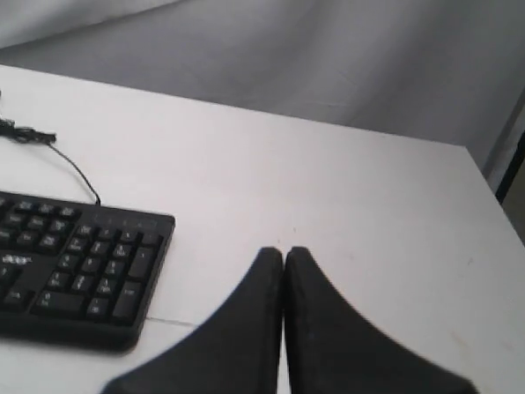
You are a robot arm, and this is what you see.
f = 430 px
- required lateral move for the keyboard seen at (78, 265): Left
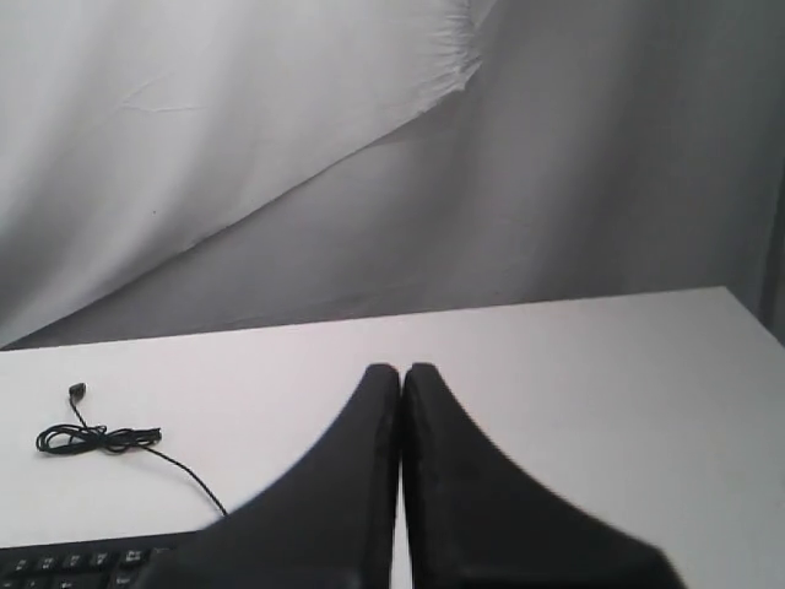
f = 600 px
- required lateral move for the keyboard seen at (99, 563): Left
